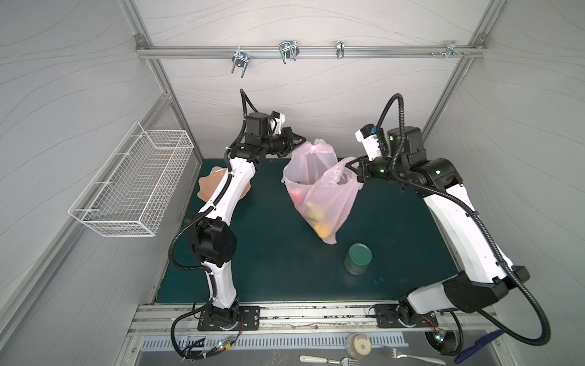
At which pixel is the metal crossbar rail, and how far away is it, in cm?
(439, 51), 81.7 cm
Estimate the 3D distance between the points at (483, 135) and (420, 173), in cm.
57.1
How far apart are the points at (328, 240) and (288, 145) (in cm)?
44.4
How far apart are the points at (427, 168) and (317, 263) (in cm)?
58.4
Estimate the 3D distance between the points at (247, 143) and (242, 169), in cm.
11.4
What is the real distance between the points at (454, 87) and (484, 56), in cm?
14.2
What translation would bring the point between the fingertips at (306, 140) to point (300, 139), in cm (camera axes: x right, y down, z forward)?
-2.1, -0.1, -1.0
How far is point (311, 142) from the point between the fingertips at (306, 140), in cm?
3.7
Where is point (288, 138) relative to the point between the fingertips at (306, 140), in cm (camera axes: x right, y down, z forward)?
-5.7, 0.9, -8.3
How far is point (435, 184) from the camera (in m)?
0.434
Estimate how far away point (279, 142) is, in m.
0.706
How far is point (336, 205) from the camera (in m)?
0.746
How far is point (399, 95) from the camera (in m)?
0.464
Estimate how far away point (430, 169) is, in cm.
44.8
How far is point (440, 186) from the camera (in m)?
0.435
